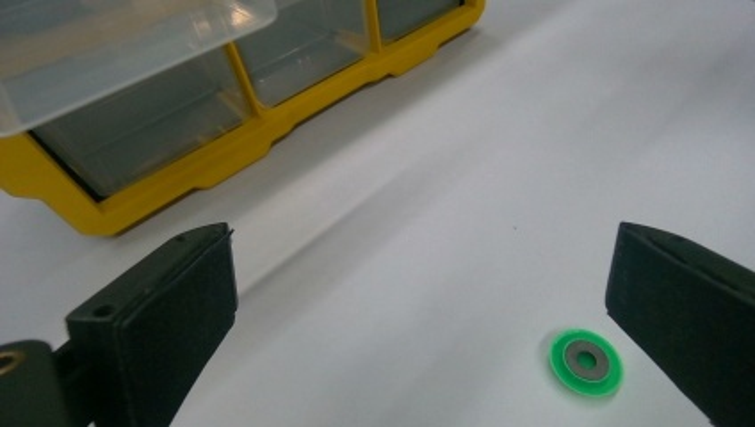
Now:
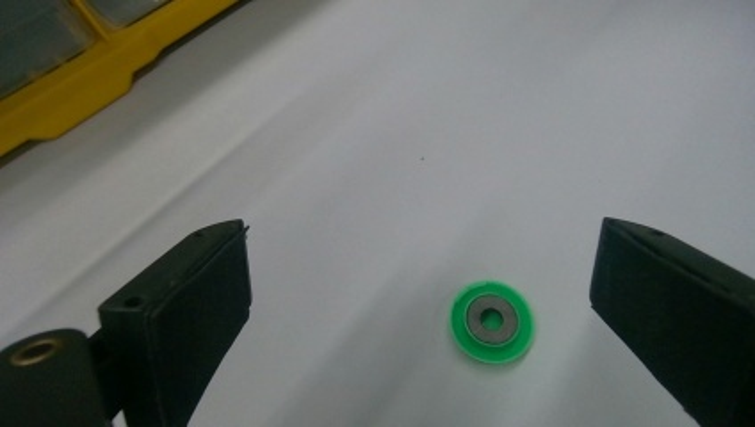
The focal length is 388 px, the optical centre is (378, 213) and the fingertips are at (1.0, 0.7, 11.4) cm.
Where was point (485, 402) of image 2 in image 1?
out of view
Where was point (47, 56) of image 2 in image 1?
[213, 126]
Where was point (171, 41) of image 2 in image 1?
[303, 118]
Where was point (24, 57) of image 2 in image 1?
[195, 126]
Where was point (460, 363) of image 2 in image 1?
[560, 395]
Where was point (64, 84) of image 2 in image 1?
[226, 149]
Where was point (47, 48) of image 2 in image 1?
[213, 121]
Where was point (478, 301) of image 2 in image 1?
[574, 344]
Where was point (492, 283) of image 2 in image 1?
[584, 332]
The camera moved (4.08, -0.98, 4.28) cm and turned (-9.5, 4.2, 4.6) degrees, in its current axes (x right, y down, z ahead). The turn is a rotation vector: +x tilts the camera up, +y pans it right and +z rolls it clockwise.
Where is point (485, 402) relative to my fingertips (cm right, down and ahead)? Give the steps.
In image 1: out of view, so can't triangulate
Depth by eye ~ 12.8 cm
Right of the camera = (x - centre x) * depth / focal length = (485 - 378) * 12.8 / 388 = 3.5 cm
Down from the camera = (y - centre y) * depth / focal length = (402 - 213) * 12.8 / 388 = 6.2 cm
From the fingertips = (right, down, depth) - fingertips = (3.5, 6.2, 12.8) - (1.0, 0.7, 11.4) = (2.5, 5.5, 1.4) cm
Is that point where the fingertips would close? no
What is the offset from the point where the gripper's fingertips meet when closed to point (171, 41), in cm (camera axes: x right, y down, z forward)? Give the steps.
In image 1: (303, 118)
Lens distortion: small
With the camera's turn undone = (303, 118) rotated by (9.5, -4.2, -4.6) degrees = (257, 52)
Disparity in x = 257 - 171 = 86 px
Pixels from centre = 257 - 378 = -121 px
Depth = (focal length * move right - pixels from centre * move ahead) / disparity = (388 * 4.08 - (-121) * 4.28) / 86 = (1583.04 - (-517.88)) / 86 = 2100.92 / 86 = 24.4 cm
Right of the camera = (x - centre x) * depth / focal length = (171 - 378) * 24.4 / 388 = -13.0 cm
Down from the camera = (y - centre y) * depth / focal length = (41 - 213) * 24.4 / 388 = -10.8 cm
From the fingertips = (right, down, depth) - fingertips = (-13.0, -10.8, 24.4) - (1.0, 0.7, 11.4) = (-14.0, -11.5, 13.0) cm
Is that point where the fingertips would close? no
